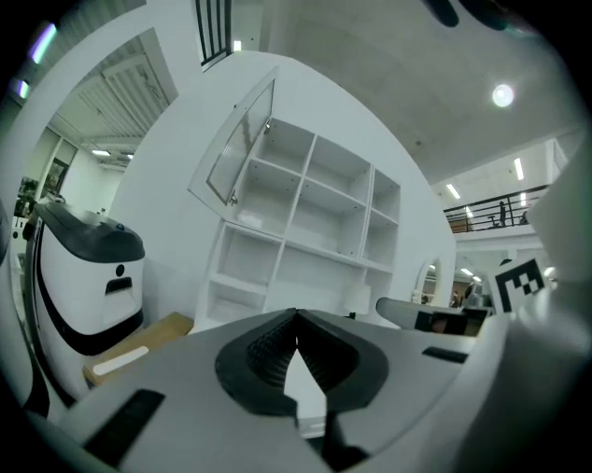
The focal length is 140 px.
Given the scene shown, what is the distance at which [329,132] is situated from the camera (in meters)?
1.034

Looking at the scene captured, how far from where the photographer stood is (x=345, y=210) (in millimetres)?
886

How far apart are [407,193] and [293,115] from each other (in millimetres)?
1341

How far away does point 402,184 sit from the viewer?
47.90 inches

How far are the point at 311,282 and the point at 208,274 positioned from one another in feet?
1.989

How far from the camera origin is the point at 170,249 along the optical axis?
0.701m

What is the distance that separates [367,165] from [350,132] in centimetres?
57.6

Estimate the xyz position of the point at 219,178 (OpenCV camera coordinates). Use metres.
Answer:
(-0.240, -0.184, 0.398)

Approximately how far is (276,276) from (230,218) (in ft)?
1.475

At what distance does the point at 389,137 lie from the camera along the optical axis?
129.6 centimetres

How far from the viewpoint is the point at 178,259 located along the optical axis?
0.707 meters

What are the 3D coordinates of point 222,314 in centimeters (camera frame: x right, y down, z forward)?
(-40.2, 43.0, 66.3)

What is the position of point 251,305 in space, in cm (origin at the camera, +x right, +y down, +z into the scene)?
(-26.5, 41.4, 77.2)

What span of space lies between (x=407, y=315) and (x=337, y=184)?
1029 millimetres

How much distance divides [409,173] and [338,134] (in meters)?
0.979

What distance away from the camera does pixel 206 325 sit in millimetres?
541

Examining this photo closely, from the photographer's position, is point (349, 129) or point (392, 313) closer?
point (392, 313)

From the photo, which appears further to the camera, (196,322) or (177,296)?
(177,296)

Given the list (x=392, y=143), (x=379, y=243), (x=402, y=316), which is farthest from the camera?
(x=392, y=143)

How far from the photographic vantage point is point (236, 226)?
57.8 centimetres

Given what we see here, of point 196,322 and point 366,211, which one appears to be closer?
point 196,322

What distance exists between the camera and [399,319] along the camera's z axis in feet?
0.393

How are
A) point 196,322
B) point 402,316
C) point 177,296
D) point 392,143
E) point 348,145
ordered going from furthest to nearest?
point 392,143, point 348,145, point 177,296, point 196,322, point 402,316
